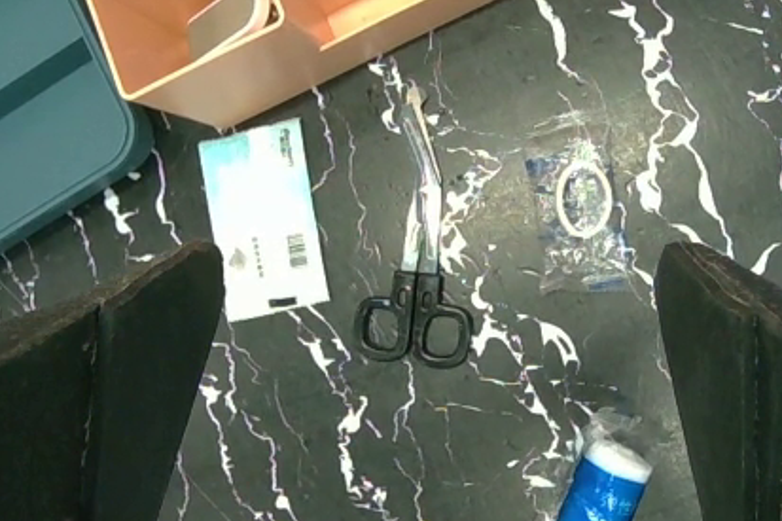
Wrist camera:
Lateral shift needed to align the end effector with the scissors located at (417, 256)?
left: 0.022 m
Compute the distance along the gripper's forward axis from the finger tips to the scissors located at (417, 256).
approximately 0.133 m
